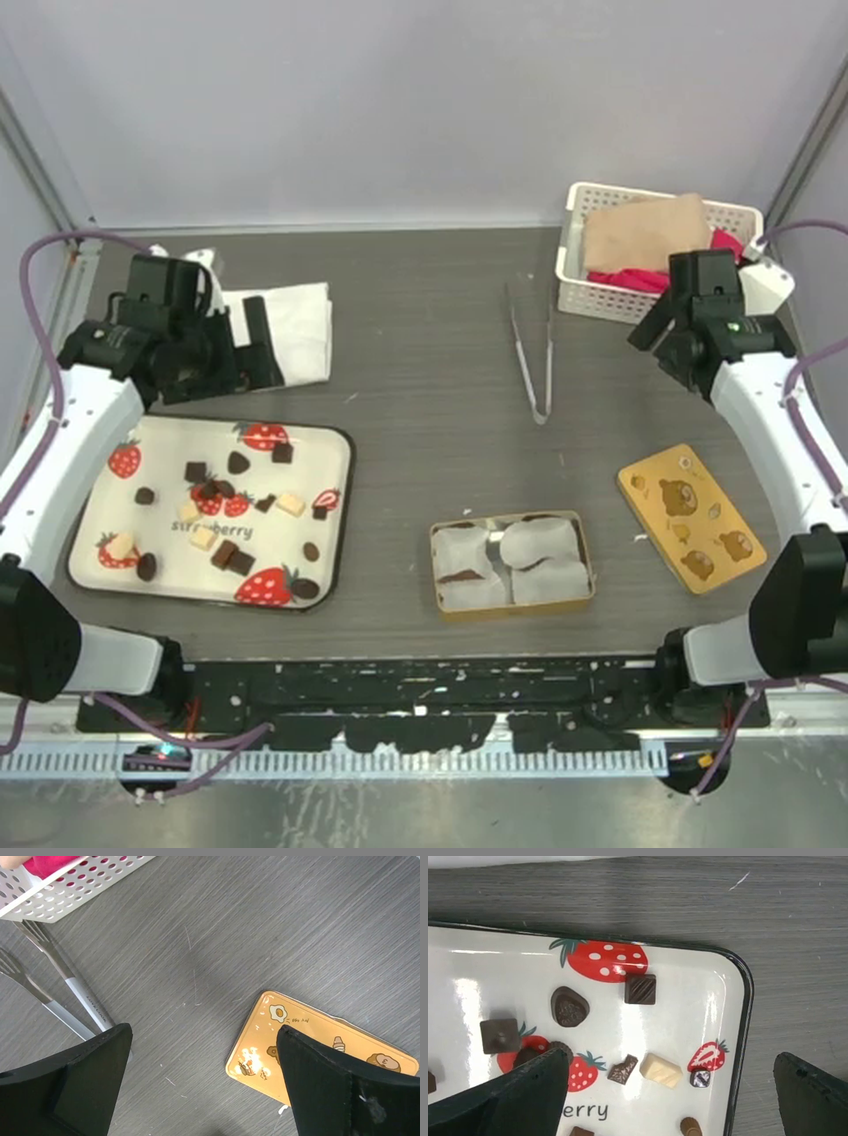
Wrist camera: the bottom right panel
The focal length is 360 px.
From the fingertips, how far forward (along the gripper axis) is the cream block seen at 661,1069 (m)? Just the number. 0.086
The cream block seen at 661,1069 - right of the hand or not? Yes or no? No
